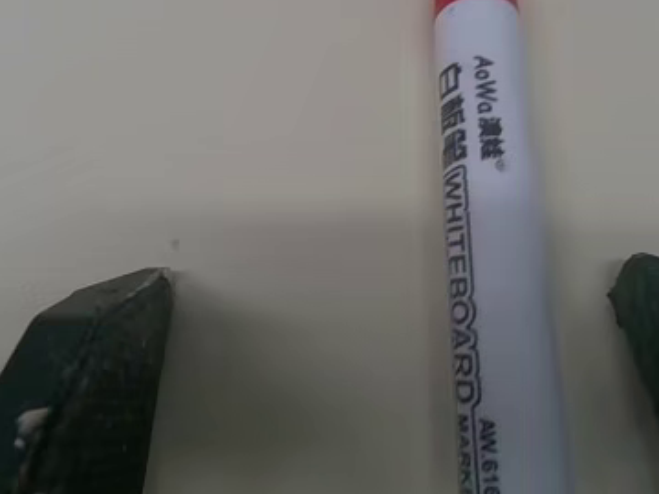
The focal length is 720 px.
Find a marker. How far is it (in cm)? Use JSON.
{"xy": [487, 315], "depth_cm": 9.6}
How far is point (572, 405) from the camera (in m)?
0.102
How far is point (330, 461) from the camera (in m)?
0.099
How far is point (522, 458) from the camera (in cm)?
8.9
